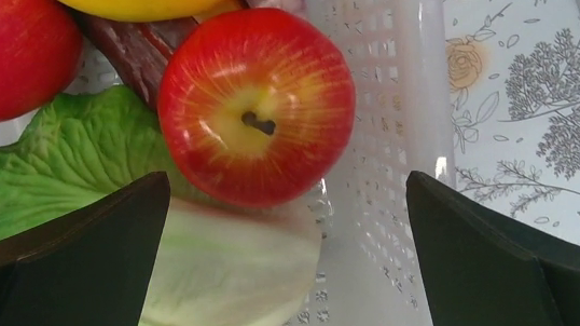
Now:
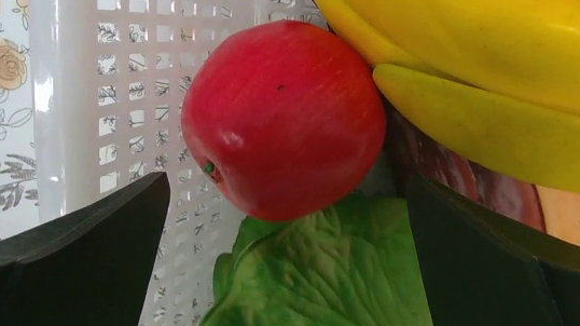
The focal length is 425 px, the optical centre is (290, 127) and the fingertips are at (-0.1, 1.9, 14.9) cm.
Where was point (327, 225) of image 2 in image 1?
[47, 118]
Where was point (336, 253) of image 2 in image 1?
[50, 135]
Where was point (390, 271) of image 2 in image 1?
[96, 137]
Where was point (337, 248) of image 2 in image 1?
[52, 131]
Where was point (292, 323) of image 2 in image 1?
[9, 195]
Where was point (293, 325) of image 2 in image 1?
[10, 197]
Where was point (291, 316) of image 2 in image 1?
[9, 191]
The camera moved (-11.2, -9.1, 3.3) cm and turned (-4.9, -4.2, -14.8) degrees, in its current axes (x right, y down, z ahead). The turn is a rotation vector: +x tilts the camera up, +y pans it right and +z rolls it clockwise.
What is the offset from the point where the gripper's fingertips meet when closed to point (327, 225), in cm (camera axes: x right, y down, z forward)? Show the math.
In image 1: (47, 118)
Lens distortion: small
Without the rotation = (47, 118) rotated by (4.9, 4.2, 14.8) degrees = (99, 26)
Shift in x = 99 - 327 = -228 px
Pixels from centre = 99 - 290 = -191 px
Depth = (focal length · move right - pixels from centre · move ahead) / shift = (425 · (-11.2) - (-191) · 3.3) / (-228) = (-4760 - (-630.3)) / (-228) = -4129.7 / (-228) = 18.1 cm
Right of the camera = (x - centre x) · depth / focal length = (327 - 290) · 18.1 / 425 = 1.6 cm
Down from the camera = (y - centre y) · depth / focal length = (225 - 127) · 18.1 / 425 = 4.2 cm
From the fingertips = (right, down, depth) - fingertips = (1.6, 4.2, 18.1) - (-0.1, 1.9, 14.9) = (1.7, 2.3, 3.2) cm
If I closed now, would that point be between the fingertips? no
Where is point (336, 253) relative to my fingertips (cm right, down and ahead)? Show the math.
In image 1: (50, 135)
Lens distortion: small
Without the rotation = (50, 135) rotated by (4.9, 4.2, 14.8) degrees = (98, 43)
Shift in x = 98 - 336 = -238 px
Pixels from centre = 98 - 290 = -192 px
Depth = (focal length · move right - pixels from centre · move ahead) / shift = (425 · (-11.2) - (-192) · 3.3) / (-238) = (-4760 - (-633.6)) / (-238) = -4126.4 / (-238) = 17.3 cm
Right of the camera = (x - centre x) · depth / focal length = (336 - 290) · 17.3 / 425 = 1.9 cm
Down from the camera = (y - centre y) · depth / focal length = (253 - 127) · 17.3 / 425 = 5.1 cm
From the fingertips = (right, down, depth) - fingertips = (1.9, 5.1, 17.3) - (-0.1, 1.9, 14.9) = (2.0, 3.2, 2.4) cm
If I closed now, would that point be between the fingertips? no
